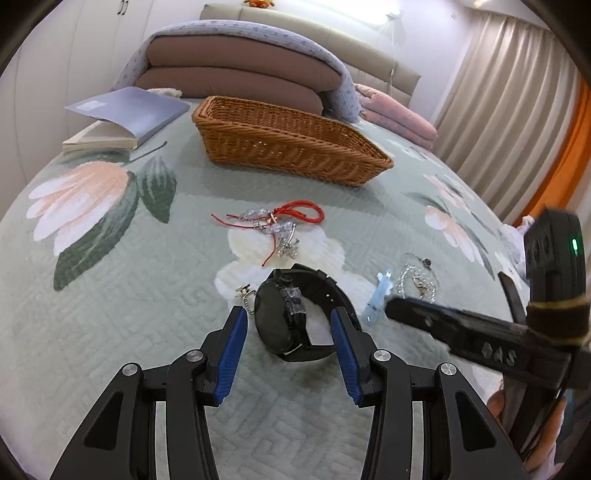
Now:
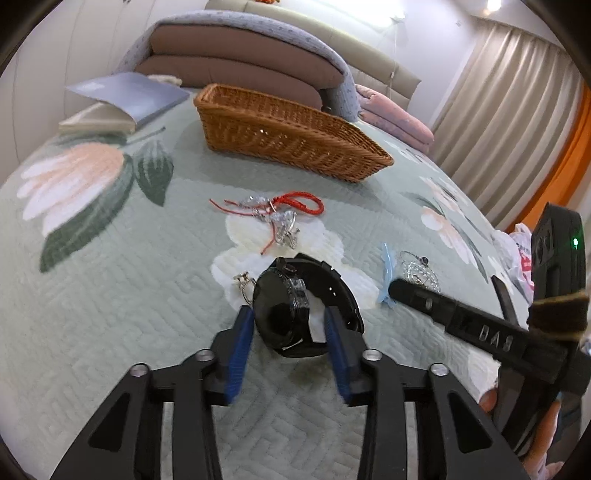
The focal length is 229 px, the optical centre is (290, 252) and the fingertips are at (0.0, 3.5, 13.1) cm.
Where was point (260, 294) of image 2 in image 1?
[261, 304]
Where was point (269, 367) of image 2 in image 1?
[271, 372]
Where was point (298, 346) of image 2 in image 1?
[298, 350]
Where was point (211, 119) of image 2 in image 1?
[210, 134]
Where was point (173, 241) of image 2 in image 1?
[178, 257]
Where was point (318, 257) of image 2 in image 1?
[317, 265]
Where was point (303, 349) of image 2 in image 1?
[302, 354]
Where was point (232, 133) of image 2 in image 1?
[231, 146]
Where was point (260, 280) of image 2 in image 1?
[260, 290]
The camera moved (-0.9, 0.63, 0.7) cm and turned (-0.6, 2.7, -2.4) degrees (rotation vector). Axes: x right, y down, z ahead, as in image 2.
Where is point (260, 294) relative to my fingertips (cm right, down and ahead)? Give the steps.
Same point in image 1: (261, 304)
Lens distortion: too large to triangulate
Depth by eye: about 12.4 cm
Right of the camera = (x - centre x) * depth / focal length = (260 - 290) * 12.4 / 229 = -1.6 cm
Down from the camera = (y - centre y) * depth / focal length = (294 - 252) * 12.4 / 229 = 2.3 cm
Offset = (right, down, depth) - fingertips = (-1.6, 2.3, 12.4) - (0.0, 3.5, 13.1) = (-1.6, -1.2, -0.7) cm
Between the fingers? maybe
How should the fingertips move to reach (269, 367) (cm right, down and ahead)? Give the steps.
Same point in image 1: (271, 372)
Lens distortion: too large to triangulate
Depth by eye: about 11.9 cm
Right of the camera: about -1.2 cm
Down from the camera: about 6.5 cm
Offset = (right, down, depth) - fingertips = (-1.2, 6.5, 11.9) - (0.0, 3.5, 13.1) = (-1.2, 3.0, -1.2) cm
Between the fingers? no
